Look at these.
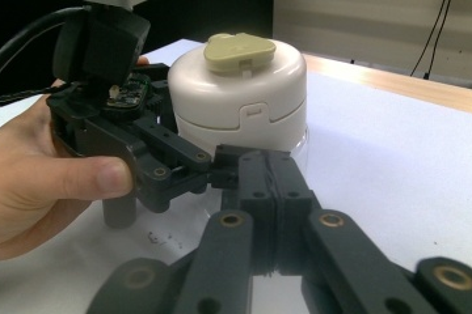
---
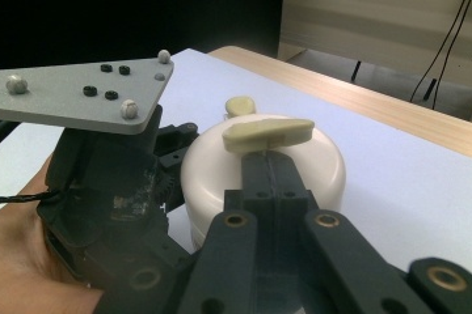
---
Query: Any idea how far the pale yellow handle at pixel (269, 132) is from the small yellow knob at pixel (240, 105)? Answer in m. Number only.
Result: 0.081
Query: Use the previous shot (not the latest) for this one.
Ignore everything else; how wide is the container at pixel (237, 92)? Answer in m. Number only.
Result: 0.071
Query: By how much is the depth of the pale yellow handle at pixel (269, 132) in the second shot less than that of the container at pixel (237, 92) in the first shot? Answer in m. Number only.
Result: 0.035
